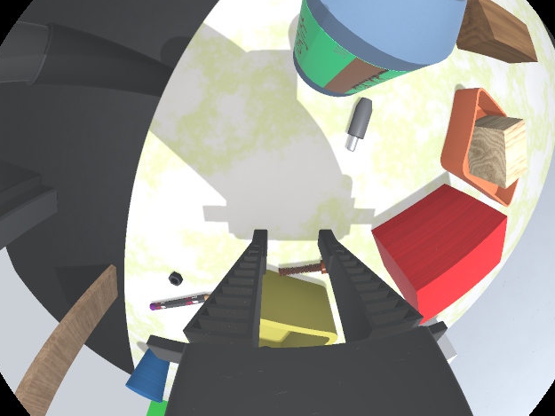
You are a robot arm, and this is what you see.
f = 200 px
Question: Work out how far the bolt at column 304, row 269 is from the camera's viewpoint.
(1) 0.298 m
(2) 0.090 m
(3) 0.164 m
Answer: 3

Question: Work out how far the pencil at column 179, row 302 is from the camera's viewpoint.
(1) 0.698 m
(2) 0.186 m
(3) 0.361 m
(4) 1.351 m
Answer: 2

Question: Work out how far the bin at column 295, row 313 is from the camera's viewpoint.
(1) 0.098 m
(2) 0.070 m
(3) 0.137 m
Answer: 3

